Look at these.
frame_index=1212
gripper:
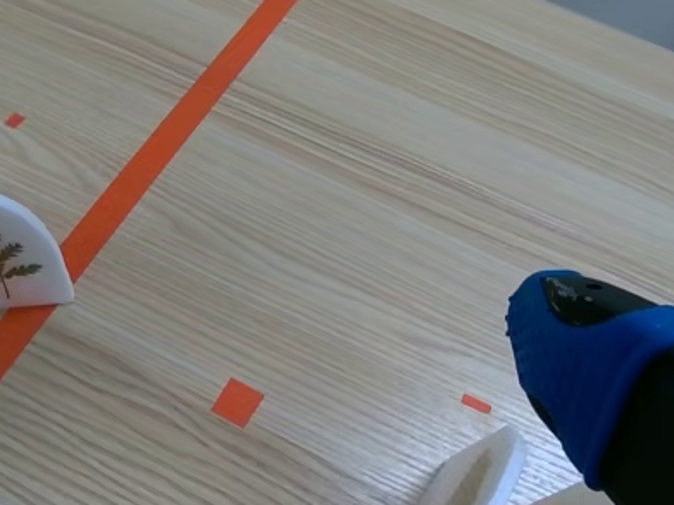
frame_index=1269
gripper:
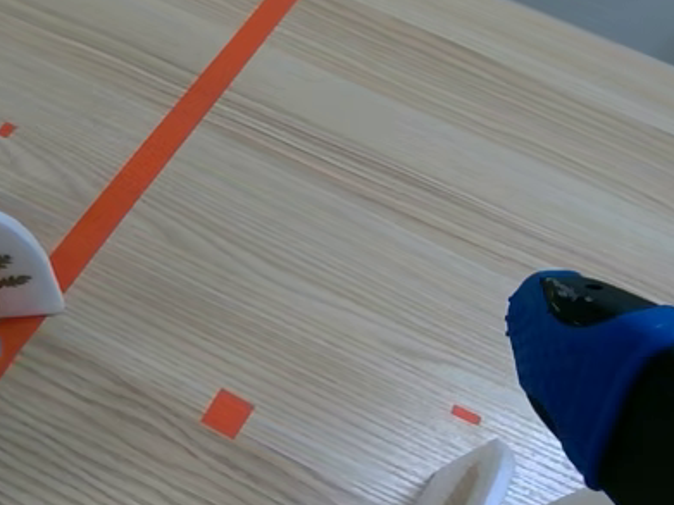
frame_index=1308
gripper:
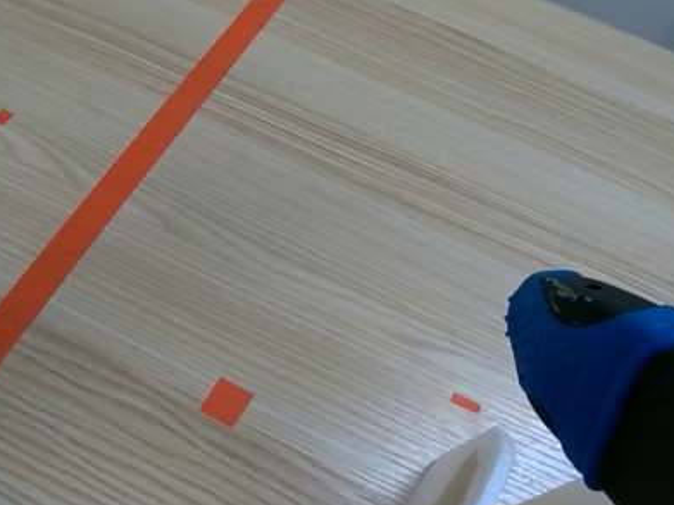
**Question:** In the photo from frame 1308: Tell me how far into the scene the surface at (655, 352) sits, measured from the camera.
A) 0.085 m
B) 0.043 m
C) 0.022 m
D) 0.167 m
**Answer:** A) 0.085 m

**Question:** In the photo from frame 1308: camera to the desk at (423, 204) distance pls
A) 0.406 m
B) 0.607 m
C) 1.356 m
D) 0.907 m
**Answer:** A) 0.406 m

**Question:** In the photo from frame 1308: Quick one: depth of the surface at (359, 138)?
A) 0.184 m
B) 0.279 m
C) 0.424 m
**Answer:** C) 0.424 m

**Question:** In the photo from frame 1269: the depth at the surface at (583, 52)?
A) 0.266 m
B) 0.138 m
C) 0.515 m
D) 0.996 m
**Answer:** C) 0.515 m

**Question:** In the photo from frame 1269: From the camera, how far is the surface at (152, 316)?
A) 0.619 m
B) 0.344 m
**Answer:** B) 0.344 m

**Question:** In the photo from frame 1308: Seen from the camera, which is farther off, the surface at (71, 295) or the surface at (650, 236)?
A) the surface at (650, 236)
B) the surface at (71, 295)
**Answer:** A) the surface at (650, 236)

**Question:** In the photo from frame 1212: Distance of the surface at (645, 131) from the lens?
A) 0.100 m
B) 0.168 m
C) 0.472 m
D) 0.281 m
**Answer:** C) 0.472 m

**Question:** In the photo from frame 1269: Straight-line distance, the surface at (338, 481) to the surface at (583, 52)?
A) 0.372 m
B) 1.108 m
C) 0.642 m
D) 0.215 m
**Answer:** A) 0.372 m

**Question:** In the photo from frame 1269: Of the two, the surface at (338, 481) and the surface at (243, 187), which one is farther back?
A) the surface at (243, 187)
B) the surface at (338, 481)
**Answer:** A) the surface at (243, 187)

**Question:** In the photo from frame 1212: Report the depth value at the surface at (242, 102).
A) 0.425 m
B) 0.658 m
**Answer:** A) 0.425 m

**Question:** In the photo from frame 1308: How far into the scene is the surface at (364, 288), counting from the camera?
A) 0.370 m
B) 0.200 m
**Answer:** A) 0.370 m

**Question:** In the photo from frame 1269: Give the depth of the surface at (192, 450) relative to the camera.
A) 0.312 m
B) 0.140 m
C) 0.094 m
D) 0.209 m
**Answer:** A) 0.312 m

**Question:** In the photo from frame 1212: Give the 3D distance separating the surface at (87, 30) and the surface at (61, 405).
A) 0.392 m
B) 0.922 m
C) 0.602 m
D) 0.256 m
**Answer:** D) 0.256 m

